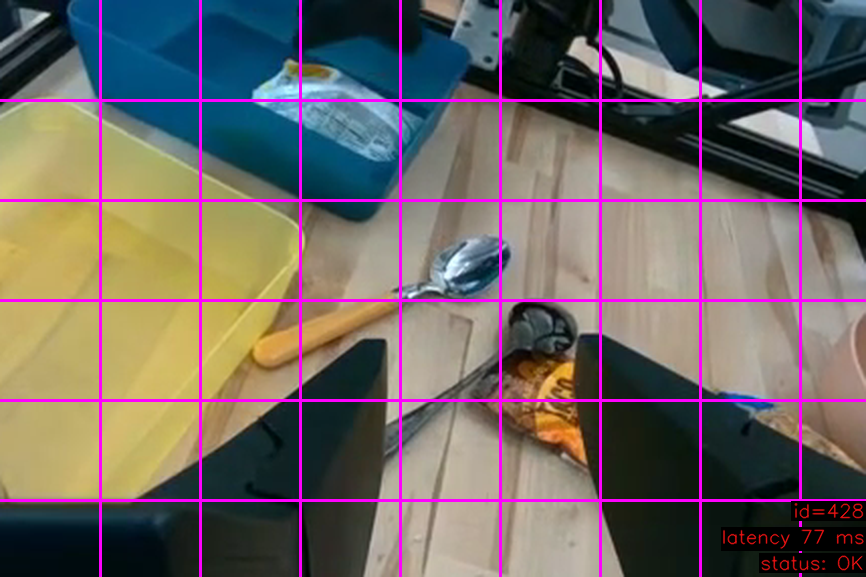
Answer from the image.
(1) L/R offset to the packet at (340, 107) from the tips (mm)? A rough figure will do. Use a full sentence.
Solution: Compared with the fingertips, the packet at (340, 107) sits off to the side by 71 mm left.
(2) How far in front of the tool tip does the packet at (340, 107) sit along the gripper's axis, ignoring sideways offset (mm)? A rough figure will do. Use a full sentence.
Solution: For the fingertips to be even with the packet at (340, 107), the arm must advance 377 mm.
